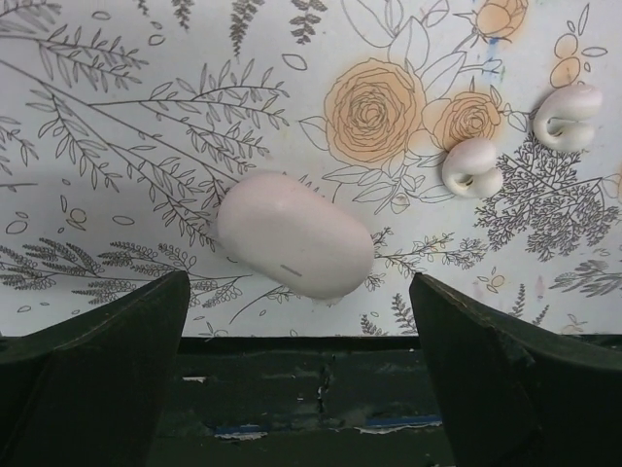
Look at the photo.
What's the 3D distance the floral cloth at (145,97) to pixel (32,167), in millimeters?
49 mm
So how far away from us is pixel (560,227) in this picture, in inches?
7.5 in
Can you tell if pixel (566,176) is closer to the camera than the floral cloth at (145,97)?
no
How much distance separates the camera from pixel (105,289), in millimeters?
165 mm
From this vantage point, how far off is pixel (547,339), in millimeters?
85 mm
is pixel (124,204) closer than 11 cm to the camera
no
